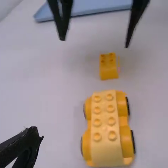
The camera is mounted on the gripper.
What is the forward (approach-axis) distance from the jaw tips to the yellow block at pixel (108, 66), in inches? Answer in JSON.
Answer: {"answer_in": 6.2}
